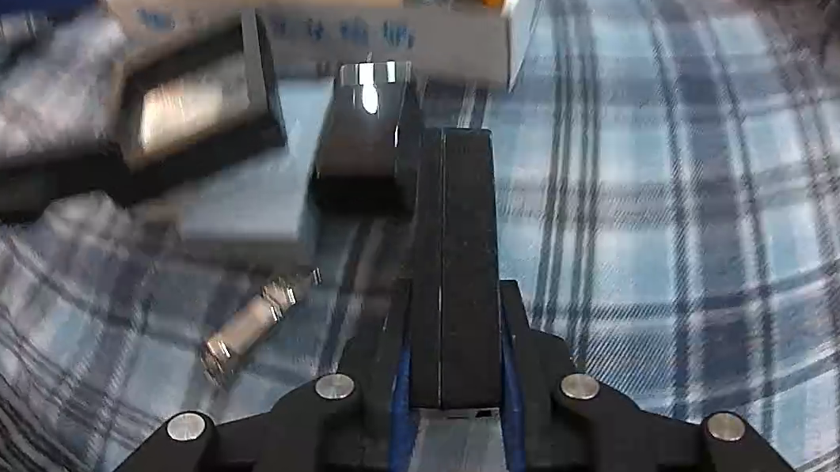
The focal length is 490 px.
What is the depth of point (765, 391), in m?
0.109
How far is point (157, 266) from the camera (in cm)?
15.9
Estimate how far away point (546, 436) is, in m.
0.068
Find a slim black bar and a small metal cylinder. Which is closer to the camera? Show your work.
Slim black bar: pixel (454, 258), depth ≈ 10.5 cm
Small metal cylinder: pixel (252, 329), depth ≈ 13.6 cm
Compare the depths: 10.5 < 13.6
Closer to the camera: slim black bar
